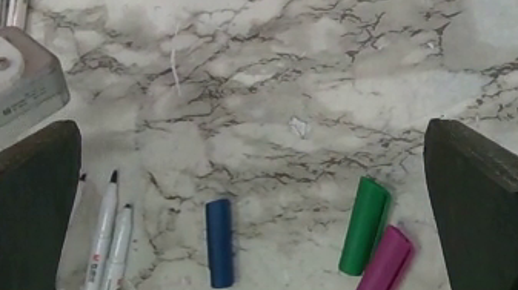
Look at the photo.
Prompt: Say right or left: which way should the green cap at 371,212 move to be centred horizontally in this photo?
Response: left

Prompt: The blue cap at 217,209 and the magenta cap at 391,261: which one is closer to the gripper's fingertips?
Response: magenta cap

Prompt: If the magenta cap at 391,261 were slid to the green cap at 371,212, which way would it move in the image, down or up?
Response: up

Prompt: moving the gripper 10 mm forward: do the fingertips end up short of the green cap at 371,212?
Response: Yes

